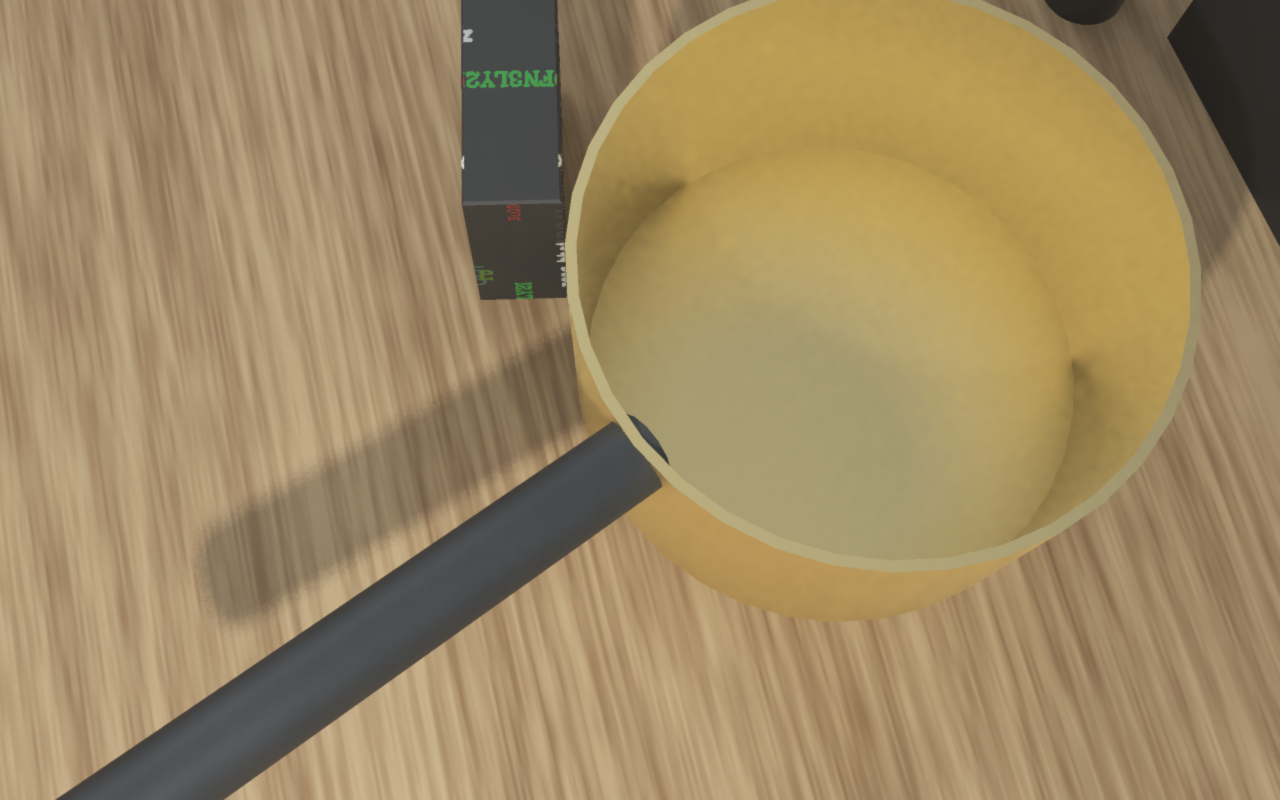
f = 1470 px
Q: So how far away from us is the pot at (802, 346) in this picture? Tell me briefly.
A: Close to 0.479 metres.
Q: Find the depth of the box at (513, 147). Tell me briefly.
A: Roughly 0.419 metres from the viewpoint.
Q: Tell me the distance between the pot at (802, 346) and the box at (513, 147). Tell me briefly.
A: 0.120 metres or so.
